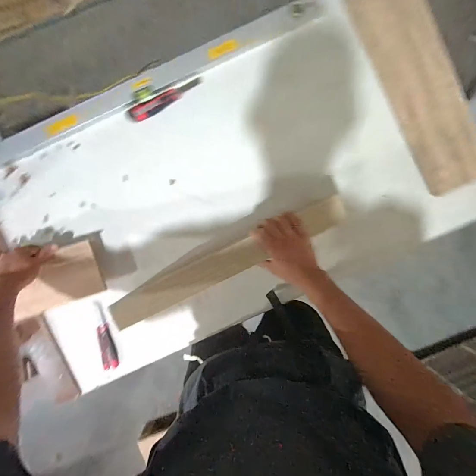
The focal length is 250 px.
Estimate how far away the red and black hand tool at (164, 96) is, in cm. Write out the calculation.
Opposite edges: (128, 116), (201, 82)
Actual size parallel to the image plane ≈ 21.0 cm
Size in pixels = √((201 - 128)² + (116 - 82)²) = 81 px
Distance = focal length × actual size / size in pixels = 250 × 21.0 / 81 = 64.8 cm
